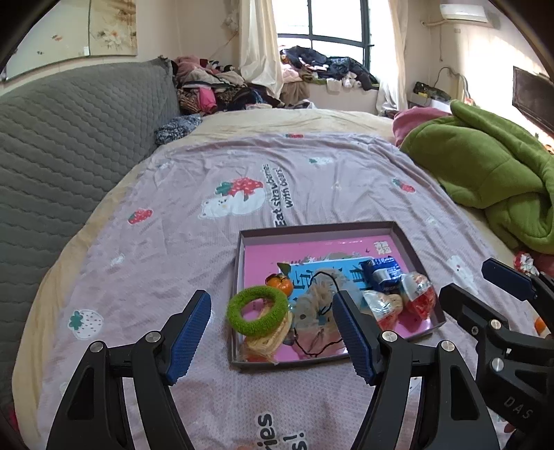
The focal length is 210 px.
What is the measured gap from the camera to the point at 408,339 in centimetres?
22.2

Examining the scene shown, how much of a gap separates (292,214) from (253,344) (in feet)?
0.94

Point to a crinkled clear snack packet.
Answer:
[267, 343]

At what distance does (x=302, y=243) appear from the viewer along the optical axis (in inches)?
14.93

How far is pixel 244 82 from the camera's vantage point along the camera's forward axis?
1.66m

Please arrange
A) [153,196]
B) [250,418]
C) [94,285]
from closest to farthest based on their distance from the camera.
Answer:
[250,418], [94,285], [153,196]

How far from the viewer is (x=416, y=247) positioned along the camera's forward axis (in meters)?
0.36

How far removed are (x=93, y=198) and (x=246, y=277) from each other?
655mm

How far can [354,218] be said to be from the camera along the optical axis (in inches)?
16.92

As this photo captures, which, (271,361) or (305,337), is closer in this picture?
(271,361)

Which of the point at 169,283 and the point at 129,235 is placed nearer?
the point at 169,283

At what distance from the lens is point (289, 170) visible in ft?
1.85

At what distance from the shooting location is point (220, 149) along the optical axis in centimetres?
71.4

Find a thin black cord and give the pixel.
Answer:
(336,281)

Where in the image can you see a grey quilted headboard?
(69, 145)

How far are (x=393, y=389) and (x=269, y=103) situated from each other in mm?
2223

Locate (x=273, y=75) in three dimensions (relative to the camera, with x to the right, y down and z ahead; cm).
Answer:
(-0.8, -168.9, 177.4)

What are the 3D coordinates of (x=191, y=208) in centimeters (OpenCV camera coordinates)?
(-18.9, -6.6, 46.3)

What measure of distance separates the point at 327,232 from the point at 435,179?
512 mm

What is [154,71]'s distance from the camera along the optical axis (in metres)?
0.93
